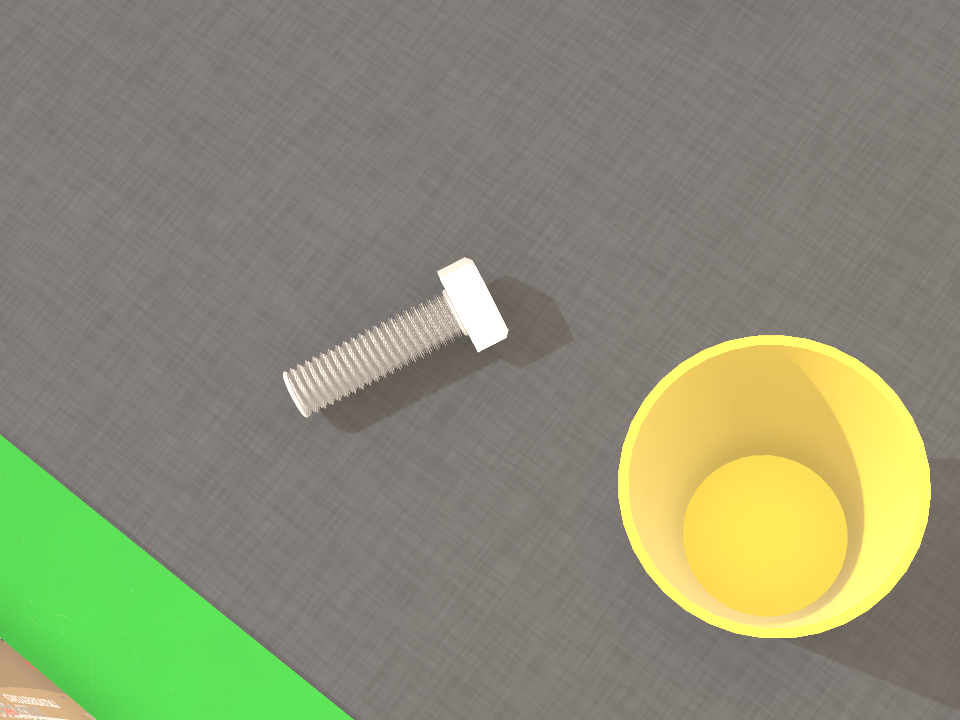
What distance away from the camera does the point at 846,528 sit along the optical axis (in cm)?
56.9

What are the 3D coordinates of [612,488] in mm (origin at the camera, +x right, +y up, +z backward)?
(49, -47, -590)

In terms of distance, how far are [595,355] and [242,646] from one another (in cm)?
71.3

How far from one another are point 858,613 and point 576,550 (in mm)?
143

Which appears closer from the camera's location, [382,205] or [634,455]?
[634,455]

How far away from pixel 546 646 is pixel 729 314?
0.463ft

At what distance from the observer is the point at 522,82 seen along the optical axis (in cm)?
63.7

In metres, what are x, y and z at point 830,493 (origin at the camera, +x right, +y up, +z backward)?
(0.126, -0.048, -0.573)

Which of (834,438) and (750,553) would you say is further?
(750,553)

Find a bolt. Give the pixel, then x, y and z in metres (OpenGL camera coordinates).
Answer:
(401, 340), at (-0.029, 0.007, -0.592)

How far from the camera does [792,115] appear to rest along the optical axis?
61.7 centimetres

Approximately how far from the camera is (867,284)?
595 mm

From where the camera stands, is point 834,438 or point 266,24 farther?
point 266,24

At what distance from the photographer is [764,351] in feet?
1.615

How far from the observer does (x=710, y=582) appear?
0.572 metres

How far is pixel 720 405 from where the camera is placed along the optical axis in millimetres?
528

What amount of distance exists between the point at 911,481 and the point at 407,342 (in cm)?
19.8

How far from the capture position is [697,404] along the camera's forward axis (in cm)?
51.8
